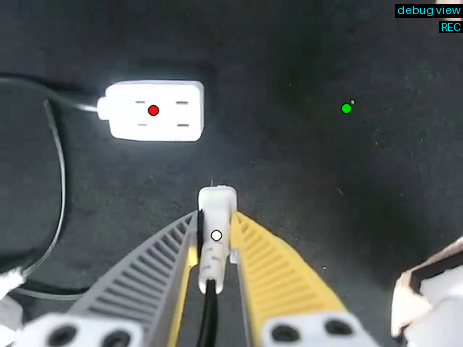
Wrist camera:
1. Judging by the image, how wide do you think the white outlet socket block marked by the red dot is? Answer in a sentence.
Edge to edge, the white outlet socket block marked by the red dot spans 1.2 in.
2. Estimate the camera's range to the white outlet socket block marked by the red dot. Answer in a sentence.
As far as I can tell, the white outlet socket block marked by the red dot is 6.7 in from the camera.
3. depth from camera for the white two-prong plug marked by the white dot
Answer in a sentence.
The white two-prong plug marked by the white dot appears at a camera distance of 4.8 in.
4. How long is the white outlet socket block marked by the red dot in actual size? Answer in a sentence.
The span of the white outlet socket block marked by the red dot along its longest direction is 2.3 in.
